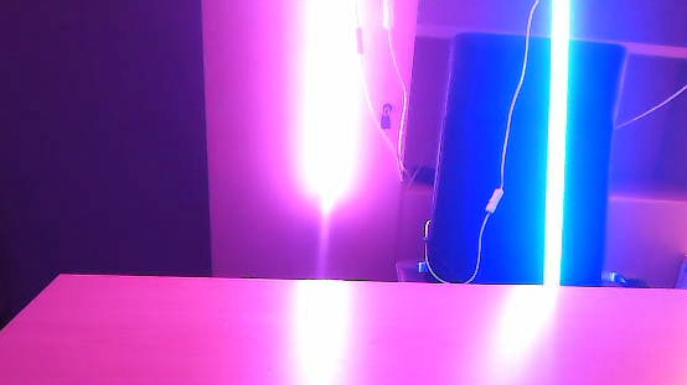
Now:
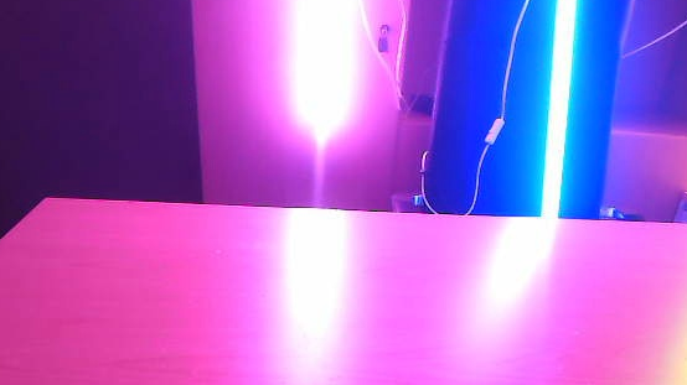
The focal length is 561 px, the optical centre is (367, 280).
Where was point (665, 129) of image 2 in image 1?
[661, 195]
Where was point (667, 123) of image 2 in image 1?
[663, 188]
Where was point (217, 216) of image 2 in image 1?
[226, 289]
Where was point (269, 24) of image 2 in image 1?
[277, 105]
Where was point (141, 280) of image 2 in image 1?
[151, 356]
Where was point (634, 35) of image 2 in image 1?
[626, 107]
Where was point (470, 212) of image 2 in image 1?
[472, 280]
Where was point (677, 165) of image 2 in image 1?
[676, 229]
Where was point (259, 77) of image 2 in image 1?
[268, 153]
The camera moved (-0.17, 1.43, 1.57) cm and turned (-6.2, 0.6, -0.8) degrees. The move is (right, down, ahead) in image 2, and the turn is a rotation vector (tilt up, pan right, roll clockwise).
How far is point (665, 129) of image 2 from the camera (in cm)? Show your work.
In image 1: (661, 195)
Lens distortion: small
Without the rotation = (661, 195) rotated by (6.2, -0.6, 0.8) degrees = (662, 136)
Shift in y = 136 - 129 = 7 px, too small to triangulate
Depth by eye ~ 157.8 cm
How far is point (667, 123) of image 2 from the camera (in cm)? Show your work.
In image 1: (663, 188)
Lens distortion: small
Without the rotation = (663, 188) rotated by (6.2, -0.6, 0.8) degrees = (664, 129)
Shift in y = 129 - 123 = 6 px, too small to triangulate
Depth by eye ~ 162.2 cm
